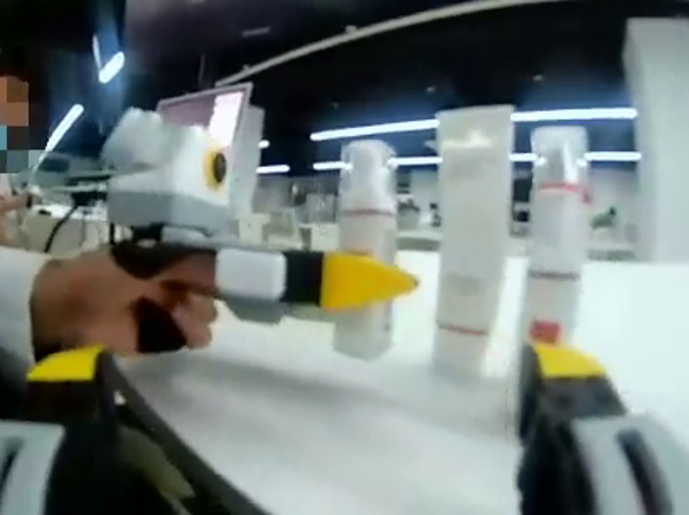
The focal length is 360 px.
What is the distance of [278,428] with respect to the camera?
0.522ft

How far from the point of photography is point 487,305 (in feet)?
0.73

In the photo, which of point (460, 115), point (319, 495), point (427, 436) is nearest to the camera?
point (319, 495)

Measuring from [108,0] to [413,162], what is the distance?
440.4 centimetres

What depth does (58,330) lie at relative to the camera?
153mm

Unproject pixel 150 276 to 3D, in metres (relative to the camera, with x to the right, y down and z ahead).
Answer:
(-0.089, 0.012, 0.147)

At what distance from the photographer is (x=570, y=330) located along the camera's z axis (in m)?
0.14

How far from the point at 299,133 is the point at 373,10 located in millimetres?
2635

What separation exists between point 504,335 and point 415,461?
0.21m

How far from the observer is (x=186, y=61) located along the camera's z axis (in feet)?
2.59

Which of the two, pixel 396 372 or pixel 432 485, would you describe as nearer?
pixel 432 485

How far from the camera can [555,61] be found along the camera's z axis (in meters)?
2.90

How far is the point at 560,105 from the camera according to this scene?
378.0 centimetres

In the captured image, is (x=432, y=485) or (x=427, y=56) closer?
(x=432, y=485)

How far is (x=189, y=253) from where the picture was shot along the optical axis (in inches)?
6.15

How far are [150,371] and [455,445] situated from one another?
0.18m

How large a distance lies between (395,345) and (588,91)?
186.74 inches

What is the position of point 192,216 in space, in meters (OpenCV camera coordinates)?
(-0.085, -0.022, 0.185)

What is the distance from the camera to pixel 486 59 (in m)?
3.22

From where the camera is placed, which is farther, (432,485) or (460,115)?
(460,115)

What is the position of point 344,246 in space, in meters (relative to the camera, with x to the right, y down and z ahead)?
(0.000, -0.006, 0.195)

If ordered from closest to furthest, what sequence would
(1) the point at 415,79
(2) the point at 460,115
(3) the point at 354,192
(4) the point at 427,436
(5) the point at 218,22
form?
(4) the point at 427,436 < (3) the point at 354,192 < (2) the point at 460,115 < (5) the point at 218,22 < (1) the point at 415,79

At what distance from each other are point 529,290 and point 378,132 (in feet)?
16.45
